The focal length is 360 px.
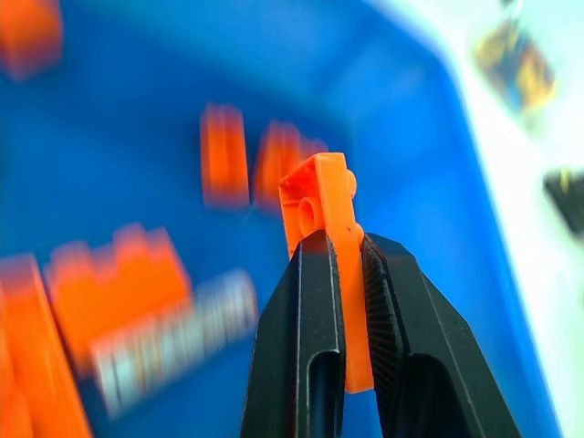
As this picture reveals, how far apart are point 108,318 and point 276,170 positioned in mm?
104

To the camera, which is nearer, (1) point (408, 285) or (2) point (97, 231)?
(1) point (408, 285)

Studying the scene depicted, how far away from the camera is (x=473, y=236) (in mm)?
157

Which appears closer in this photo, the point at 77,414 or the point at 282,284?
the point at 282,284

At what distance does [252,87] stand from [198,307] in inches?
4.89

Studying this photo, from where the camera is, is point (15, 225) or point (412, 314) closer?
point (412, 314)

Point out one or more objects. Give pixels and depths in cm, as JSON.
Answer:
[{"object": "thin orange brick", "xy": [325, 196], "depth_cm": 9.8}]

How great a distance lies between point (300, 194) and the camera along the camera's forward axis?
0.387 ft

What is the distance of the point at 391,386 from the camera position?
0.207ft

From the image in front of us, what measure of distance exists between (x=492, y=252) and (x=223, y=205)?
11.8 cm

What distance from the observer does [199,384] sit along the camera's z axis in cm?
12.7

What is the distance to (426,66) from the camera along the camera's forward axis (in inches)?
7.53

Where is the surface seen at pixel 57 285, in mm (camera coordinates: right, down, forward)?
(-72, 21, 112)

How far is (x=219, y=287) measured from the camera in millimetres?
145

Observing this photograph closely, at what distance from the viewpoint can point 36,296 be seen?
0.11 metres

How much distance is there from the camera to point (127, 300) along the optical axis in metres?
0.12

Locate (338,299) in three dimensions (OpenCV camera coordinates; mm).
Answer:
(10, 15, 68)
